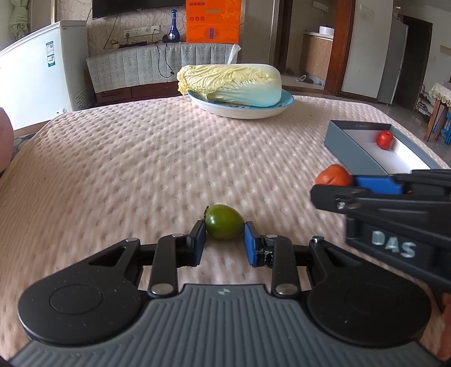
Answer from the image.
Query: Would the robot find the green fruit at (224, 223) too wide for its fingers, which open to 50 millimeters?
[A] Yes
[B] No
Result: B
Query: Relative to the red apple at (384, 140), where is the cabbage at (251, 84) along the camera's left/right, up/down and forward/back axes?
[A] 236 millimeters right, then 95 millimeters down, then 49 millimeters forward
[B] 236 millimeters right, then 95 millimeters up, then 49 millimeters forward
[C] 236 millimeters left, then 95 millimeters up, then 49 millimeters forward
[D] 236 millimeters left, then 95 millimeters down, then 49 millimeters forward
Result: C
Query: Which side of the image would the green fruit at (224, 223) move toward on its way to the red apple, the left or the right?
[A] right
[B] left
Result: A
Query: The cabbage stays put; to reach it, must the green fruit at (224, 223) move farther from the camera or closer to it?
[A] closer
[B] farther
Result: B
Query: Which 3D move takes the shallow box at (351, 140) to the cabbage at (251, 84), stated as camera left/right, up/down and forward/back distances?
[A] 119 millimeters left, then 113 millimeters down, then 104 millimeters forward
[B] 119 millimeters right, then 113 millimeters up, then 104 millimeters forward
[C] 119 millimeters left, then 113 millimeters up, then 104 millimeters forward
[D] 119 millimeters right, then 113 millimeters down, then 104 millimeters forward
Result: C
Query: Looking at the frame, which way is the green fruit at (224, 223) from the cabbage, up or down?
[A] up
[B] down
Result: B
